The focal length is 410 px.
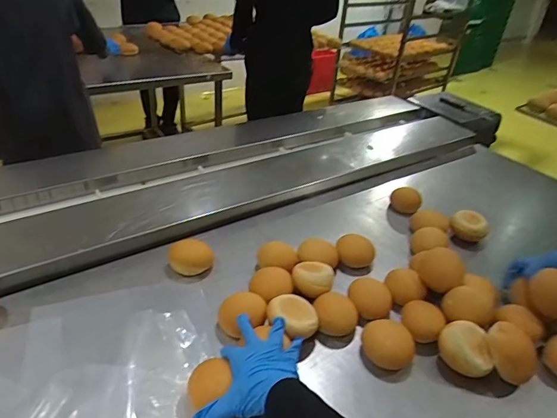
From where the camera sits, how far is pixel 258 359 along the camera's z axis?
575 mm

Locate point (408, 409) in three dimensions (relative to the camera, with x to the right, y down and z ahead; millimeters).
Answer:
(185, 286, 589)

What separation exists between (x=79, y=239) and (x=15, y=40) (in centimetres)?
77.8

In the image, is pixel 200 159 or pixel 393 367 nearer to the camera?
pixel 393 367

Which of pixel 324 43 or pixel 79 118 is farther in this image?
pixel 324 43

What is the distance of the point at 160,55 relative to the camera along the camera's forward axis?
208.0cm

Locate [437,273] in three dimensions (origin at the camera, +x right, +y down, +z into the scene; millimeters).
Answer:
(303, 122, 789)

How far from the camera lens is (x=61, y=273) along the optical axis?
29.92 inches

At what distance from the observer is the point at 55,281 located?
29.45 inches

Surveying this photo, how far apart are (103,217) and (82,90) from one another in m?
0.745

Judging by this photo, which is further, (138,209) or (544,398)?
(138,209)

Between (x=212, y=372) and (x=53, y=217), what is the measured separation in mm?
563

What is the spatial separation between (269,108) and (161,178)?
1.139 meters

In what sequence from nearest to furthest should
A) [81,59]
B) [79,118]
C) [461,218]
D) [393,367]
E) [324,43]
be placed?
1. [393,367]
2. [461,218]
3. [79,118]
4. [81,59]
5. [324,43]

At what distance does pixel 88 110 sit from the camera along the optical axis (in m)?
1.513

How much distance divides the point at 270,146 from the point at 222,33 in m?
1.481

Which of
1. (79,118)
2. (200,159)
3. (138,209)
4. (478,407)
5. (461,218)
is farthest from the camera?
(79,118)

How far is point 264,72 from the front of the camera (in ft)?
6.612

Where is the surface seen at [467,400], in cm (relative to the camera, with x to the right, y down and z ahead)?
(27.7, 28.1, 60.7)

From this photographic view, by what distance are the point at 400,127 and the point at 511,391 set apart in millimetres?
1095

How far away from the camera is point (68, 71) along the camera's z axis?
1388 mm

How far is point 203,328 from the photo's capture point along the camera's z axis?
69.3 centimetres

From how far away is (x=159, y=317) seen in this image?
68.9 centimetres
